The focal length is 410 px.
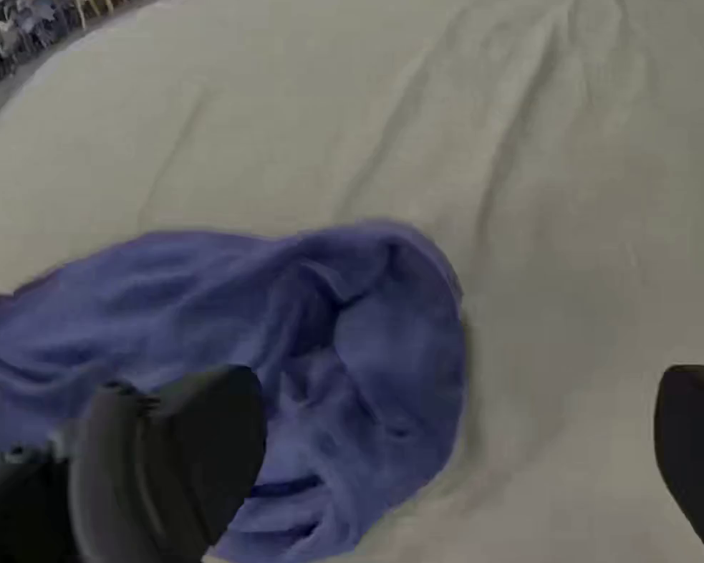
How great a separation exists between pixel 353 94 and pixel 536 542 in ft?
1.216

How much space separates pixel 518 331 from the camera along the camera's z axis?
0.204 meters

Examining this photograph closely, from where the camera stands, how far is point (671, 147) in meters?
0.219

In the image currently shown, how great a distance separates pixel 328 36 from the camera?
17.65 inches

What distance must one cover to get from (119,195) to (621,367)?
18.22 inches

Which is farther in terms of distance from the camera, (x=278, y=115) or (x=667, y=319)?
(x=278, y=115)

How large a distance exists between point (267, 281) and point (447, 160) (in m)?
0.151

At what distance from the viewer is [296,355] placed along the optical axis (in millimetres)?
236

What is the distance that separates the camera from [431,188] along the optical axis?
27.1 centimetres

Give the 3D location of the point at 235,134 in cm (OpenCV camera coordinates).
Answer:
(-12.2, -13.9, 38.4)

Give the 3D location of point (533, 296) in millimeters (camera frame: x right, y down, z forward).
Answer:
(99, 11, 210)

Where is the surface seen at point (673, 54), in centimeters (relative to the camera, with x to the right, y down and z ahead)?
(30.6, -21.2, 26.2)

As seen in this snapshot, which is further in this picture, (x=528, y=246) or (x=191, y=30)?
(x=191, y=30)

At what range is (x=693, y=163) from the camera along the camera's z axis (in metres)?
0.206

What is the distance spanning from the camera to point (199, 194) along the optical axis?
0.350 metres

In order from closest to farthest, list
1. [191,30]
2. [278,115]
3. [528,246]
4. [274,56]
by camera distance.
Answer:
[528,246], [278,115], [274,56], [191,30]

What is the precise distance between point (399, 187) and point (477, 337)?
12.4 cm

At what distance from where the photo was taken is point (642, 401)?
162mm

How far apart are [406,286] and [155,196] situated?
0.906 feet

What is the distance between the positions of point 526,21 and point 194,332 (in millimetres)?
438

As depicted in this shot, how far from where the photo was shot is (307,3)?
1.783 feet

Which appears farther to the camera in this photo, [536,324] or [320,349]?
[320,349]

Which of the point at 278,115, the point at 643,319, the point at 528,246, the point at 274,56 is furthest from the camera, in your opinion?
the point at 274,56
